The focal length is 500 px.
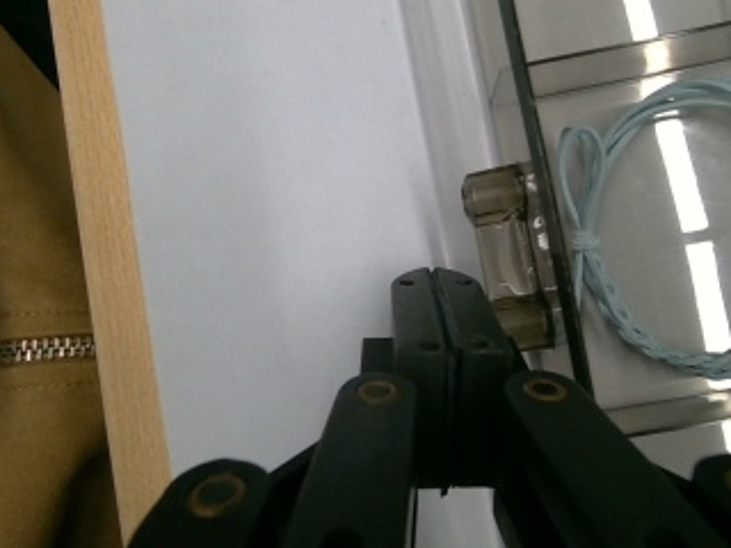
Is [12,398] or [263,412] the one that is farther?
[12,398]

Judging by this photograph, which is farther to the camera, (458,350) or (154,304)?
(154,304)

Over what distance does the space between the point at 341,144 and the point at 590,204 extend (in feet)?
0.19

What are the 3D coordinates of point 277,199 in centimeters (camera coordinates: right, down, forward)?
(-2.0, -1.7, 11.6)

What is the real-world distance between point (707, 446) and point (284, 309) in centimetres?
9.9

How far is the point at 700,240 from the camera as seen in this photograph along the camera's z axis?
10.7 cm

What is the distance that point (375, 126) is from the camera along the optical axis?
0.11 meters

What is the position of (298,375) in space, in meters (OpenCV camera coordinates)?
(-0.015, 0.023, 0.114)

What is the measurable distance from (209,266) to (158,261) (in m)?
0.01

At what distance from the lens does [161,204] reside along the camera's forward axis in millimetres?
118

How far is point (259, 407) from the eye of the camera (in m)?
0.12

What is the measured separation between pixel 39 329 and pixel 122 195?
0.05 m

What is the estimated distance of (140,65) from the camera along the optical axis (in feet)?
0.39

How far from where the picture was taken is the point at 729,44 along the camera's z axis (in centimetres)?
10.8

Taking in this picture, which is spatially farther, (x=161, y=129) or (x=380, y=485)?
(x=161, y=129)

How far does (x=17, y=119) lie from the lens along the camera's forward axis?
0.593 ft

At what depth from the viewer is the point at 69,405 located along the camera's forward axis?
153mm
